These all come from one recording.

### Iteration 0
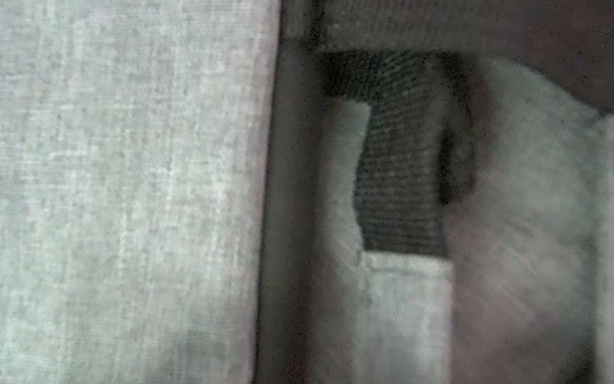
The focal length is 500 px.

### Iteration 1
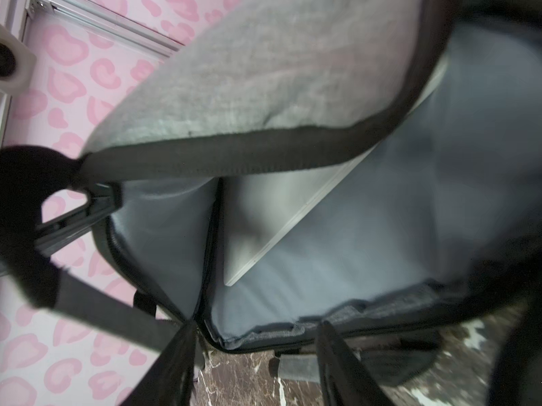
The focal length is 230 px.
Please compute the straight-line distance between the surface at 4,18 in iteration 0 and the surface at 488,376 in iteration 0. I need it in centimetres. 11.7
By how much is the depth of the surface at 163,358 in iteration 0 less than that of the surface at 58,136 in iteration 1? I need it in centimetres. 33.0
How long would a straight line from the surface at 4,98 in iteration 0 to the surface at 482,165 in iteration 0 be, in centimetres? 9.7
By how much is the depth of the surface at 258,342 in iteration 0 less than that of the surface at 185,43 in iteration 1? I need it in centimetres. 42.6
